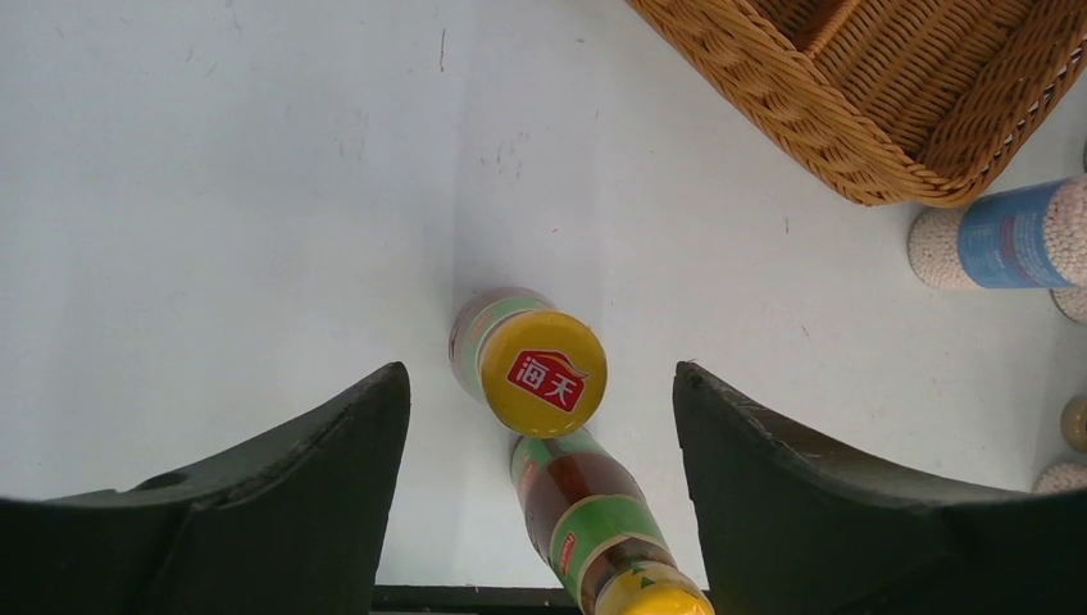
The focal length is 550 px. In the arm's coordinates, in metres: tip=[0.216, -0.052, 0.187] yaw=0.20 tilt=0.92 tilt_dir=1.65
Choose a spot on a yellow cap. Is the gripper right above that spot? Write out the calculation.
Yellow cap: pixel (545, 364)
Where the gripper would land: (540, 375)
Offset right in the image ≈ 0.000 m
Offset up in the image ≈ 0.004 m
Image right, in the arm's axes = (cos(yaw), sin(yaw)) = (cos(0.20), sin(0.20)) = (0.980, 0.199)
Image up, in the arm's axes = (-sin(yaw), cos(yaw)) = (-0.199, 0.980)
Move = offset right × image right + offset up × image up = 0.000 × (0.980, 0.199) + 0.004 × (-0.199, 0.980) = (-0.001, 0.004) m
Target = tip + move = (0.216, -0.052) + (-0.001, 0.004) = (0.215, -0.048) m
Length of the move = √((-0.001)² + 0.004²) = 0.004 m
Lined up (within 0.02 m)? 0.004 < 0.02, so yes
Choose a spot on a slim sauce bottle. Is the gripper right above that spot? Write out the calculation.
Slim sauce bottle: pixel (590, 524)
Where the gripper would land: (540, 375)
Offset right in the image ≈ 0.023 m
Offset up in the image ≈ -0.055 m
Image right, in the arm's axes = (cos(yaw), sin(yaw)) = (cos(0.20), sin(0.20)) = (0.980, 0.199)
Image up, in the arm's axes = (-sin(yaw), cos(yaw)) = (-0.199, 0.980)
Move = offset right × image right + offset up × image up = 0.023 × (0.980, 0.199) + (-0.055) × (-0.199, 0.980) = (0.033, -0.049) m
Target = tip + move = (0.216, -0.052) + (0.033, -0.049) = (0.249, -0.101) m
Length of the move = √(0.033² + (-0.049)²) = 0.059 m
Lined up (within 0.02 m)? 0.059 ≥ 0.02, so no
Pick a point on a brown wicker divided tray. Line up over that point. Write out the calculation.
Brown wicker divided tray: pixel (900, 90)
Where the gripper would land: (540, 375)
Offset right in the image ≈ 0.264 m
Offset up in the image ≈ 0.169 m
Image right, in the arm's axes = (cos(yaw), sin(yaw)) = (cos(0.20), sin(0.20)) = (0.980, 0.199)
Image up, in the arm's axes = (-sin(yaw), cos(yaw)) = (-0.199, 0.980)
Move = offset right × image right + offset up × image up = 0.264 × (0.980, 0.199) + 0.169 × (-0.199, 0.980) = (0.225, 0.218) m
Target = tip + move = (0.216, -0.052) + (0.225, 0.218) = (0.441, 0.166) m
Length of the move = √(0.225² + 0.218²) = 0.313 m
Lined up before moving (within 0.02 m)? 0.313 ≥ 0.02, so no
